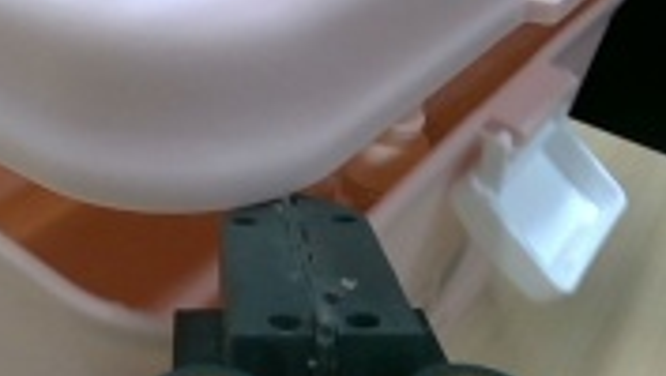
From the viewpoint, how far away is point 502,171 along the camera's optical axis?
0.167 m

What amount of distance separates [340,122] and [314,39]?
0.012 metres

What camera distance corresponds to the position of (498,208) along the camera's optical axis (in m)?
0.168

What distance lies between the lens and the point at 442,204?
17.4 cm

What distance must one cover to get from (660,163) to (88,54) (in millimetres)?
379

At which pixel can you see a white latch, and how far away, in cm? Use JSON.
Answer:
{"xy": [543, 197], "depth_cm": 18.3}

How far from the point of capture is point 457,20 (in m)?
0.136

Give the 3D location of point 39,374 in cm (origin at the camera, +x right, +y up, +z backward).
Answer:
(-4.3, -2.8, -11.5)

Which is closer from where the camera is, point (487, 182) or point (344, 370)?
point (344, 370)

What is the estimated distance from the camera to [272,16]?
3.56 inches

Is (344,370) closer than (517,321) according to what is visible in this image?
Yes

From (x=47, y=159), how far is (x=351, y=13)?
0.132ft

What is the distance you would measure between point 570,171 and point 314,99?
114 mm

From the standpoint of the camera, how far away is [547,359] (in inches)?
11.54

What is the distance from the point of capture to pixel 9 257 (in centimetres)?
9.8

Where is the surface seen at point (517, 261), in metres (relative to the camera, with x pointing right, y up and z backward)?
(0.036, -0.015, -0.171)

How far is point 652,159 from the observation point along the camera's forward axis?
41.8 centimetres

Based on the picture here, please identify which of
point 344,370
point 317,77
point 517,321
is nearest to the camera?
point 344,370
